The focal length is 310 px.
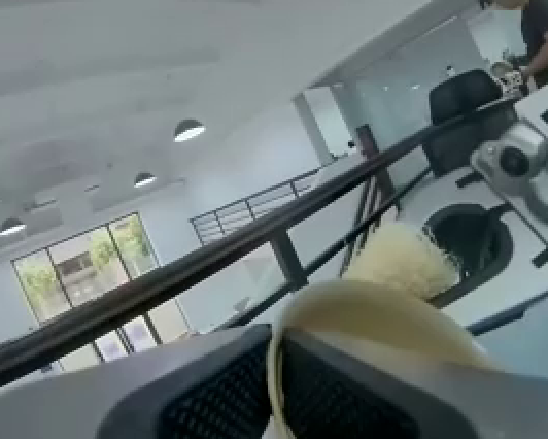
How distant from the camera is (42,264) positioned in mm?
5738

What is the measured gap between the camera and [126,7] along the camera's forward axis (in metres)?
2.955

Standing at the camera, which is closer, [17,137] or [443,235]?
[443,235]

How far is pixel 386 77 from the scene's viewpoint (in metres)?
4.945

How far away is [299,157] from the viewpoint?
509.6 cm

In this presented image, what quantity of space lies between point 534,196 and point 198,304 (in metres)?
7.446

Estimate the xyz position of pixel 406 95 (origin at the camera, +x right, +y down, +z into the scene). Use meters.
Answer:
(2.325, -2.103, 4.898)

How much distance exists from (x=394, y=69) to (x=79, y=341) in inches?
222.08

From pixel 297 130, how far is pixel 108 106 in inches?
125.43

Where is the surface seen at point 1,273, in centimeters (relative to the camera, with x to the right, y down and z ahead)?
(-568.6, 130.1, 537.4)

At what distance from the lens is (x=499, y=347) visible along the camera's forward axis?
0.417 metres

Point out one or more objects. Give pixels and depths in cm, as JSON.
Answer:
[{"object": "scrubber", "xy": [408, 260], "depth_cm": 15.0}]

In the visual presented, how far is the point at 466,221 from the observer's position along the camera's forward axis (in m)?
0.177

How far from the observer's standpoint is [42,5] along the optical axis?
227.9cm

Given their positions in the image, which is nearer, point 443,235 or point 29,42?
point 443,235

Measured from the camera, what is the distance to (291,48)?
4.077 m

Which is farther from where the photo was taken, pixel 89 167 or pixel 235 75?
pixel 89 167

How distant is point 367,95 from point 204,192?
4.040 metres
